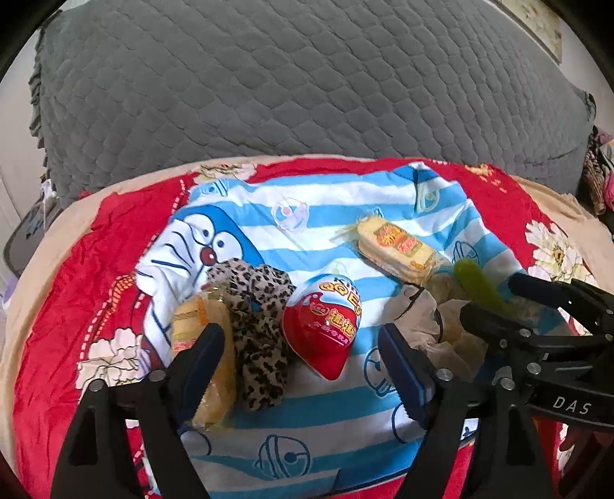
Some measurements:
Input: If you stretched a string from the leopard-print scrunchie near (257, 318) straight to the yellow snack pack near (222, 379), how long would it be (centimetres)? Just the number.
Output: 5.0
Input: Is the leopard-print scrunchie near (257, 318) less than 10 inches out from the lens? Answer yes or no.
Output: yes
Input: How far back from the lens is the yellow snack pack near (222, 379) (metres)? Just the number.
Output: 0.117
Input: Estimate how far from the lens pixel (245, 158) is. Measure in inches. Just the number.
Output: 15.2
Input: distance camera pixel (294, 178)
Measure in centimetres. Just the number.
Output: 23.2
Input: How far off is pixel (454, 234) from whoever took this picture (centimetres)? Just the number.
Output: 21.1
